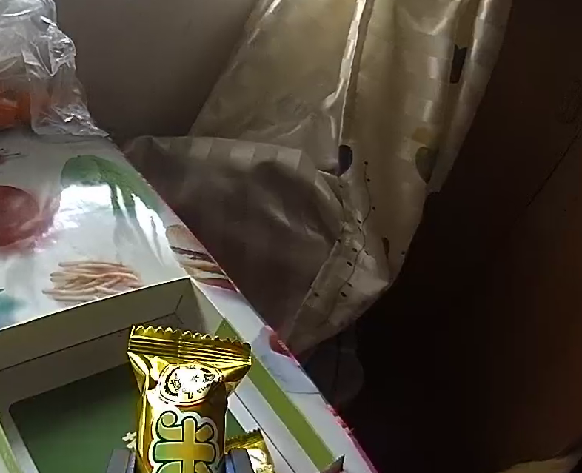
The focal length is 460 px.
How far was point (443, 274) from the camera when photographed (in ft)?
2.914

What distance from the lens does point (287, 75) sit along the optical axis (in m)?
0.683

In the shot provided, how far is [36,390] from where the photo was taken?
0.205 m

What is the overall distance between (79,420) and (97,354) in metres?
0.046

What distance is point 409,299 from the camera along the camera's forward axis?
927mm

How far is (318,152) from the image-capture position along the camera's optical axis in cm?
67.0

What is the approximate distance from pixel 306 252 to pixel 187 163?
20.6 centimetres

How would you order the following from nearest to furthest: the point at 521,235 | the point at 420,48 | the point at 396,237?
1. the point at 420,48
2. the point at 396,237
3. the point at 521,235

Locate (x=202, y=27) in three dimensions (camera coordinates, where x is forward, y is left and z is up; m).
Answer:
(0.634, 0.111, 0.322)

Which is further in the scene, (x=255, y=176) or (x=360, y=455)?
(x=255, y=176)

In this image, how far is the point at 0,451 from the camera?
0.166 metres

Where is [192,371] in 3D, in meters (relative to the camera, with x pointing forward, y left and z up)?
(0.118, 0.026, -0.037)

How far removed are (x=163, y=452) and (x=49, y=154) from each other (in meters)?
0.378

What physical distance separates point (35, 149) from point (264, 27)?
0.401m

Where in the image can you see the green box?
(1,414)

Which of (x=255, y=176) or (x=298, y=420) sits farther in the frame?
(x=255, y=176)

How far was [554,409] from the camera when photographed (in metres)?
0.752

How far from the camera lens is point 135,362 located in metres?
0.119
